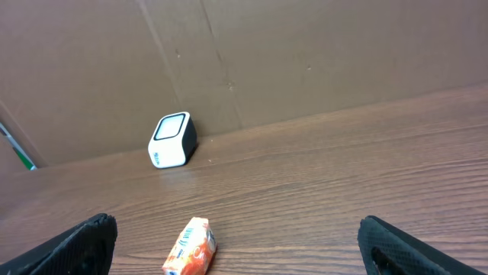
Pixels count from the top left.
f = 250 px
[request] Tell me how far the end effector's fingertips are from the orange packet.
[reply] 0.215 m
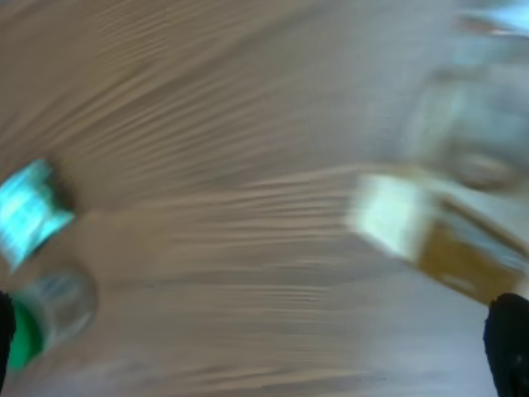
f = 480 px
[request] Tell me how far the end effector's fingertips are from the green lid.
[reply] 0.421 m
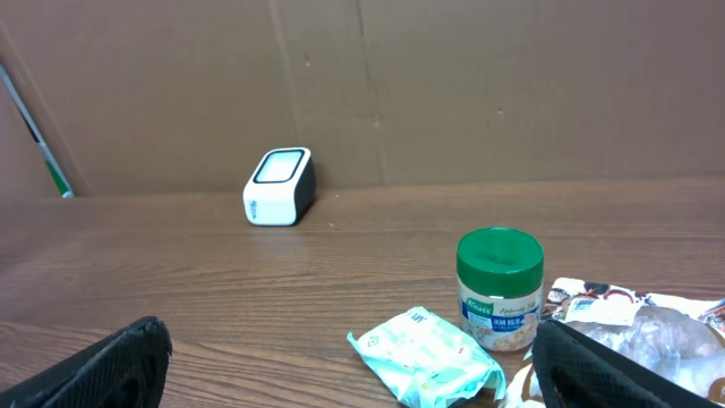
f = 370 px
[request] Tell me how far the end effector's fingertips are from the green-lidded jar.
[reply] 0.209 m
